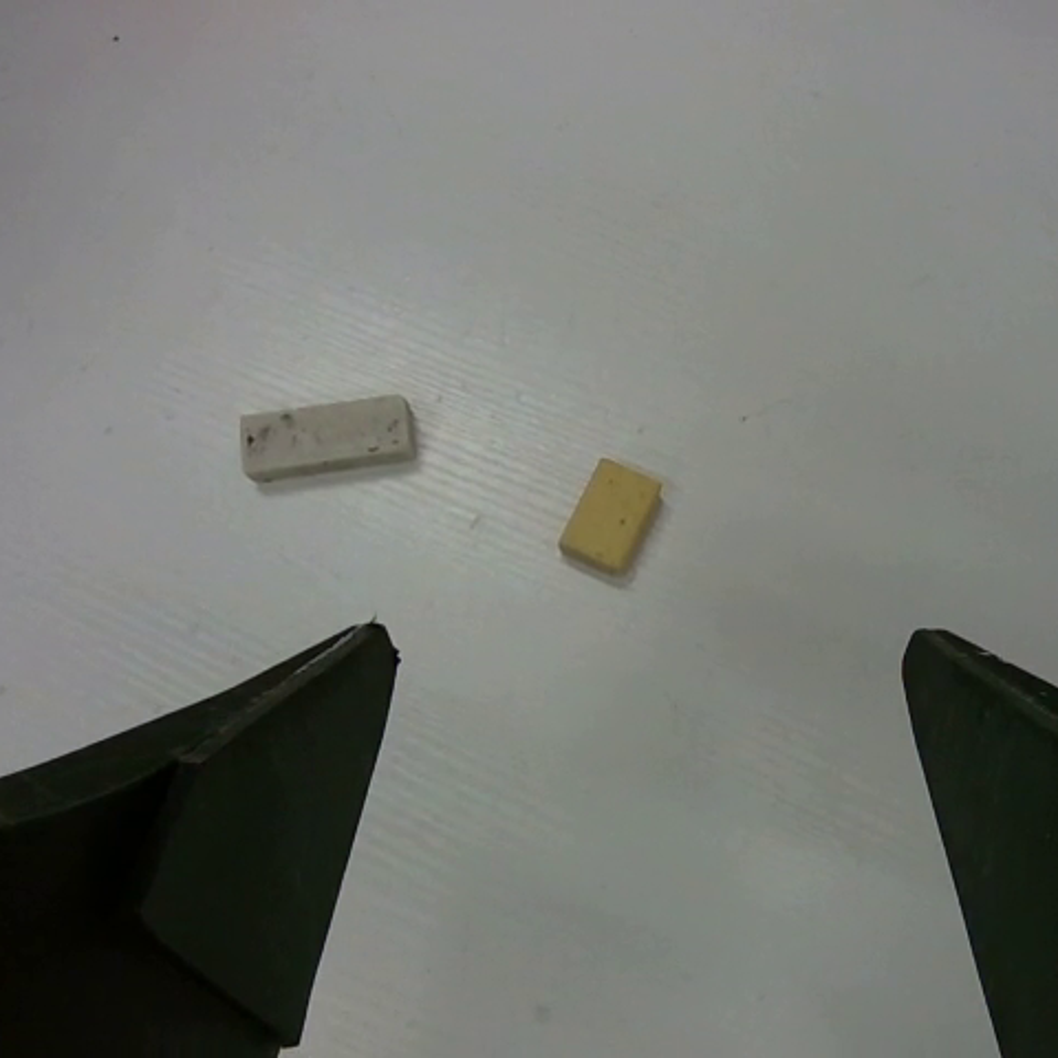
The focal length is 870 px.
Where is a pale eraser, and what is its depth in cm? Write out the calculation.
Pixel: (349, 435)
Edge pixels: (240, 450), (413, 426)
Apparent size = √((413 − 240)² + (450 − 426)²) = 175 px
Actual size ≈ 5.5 cm
Depth = focal length × actual size / apparent size = 870 × 5.5 / 175 = 27.3 cm
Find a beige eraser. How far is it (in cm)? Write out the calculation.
Pixel: (618, 505)
Edge pixels: (589, 563), (634, 473)
Apparent size = √((634 − 589)² + (563 − 473)²) = 101 px
Actual size ≈ 3.3 cm
Depth = focal length × actual size / apparent size = 870 × 3.3 / 101 = 28.4 cm
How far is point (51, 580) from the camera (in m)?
0.273
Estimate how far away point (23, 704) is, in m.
0.262
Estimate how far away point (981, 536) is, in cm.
29.1
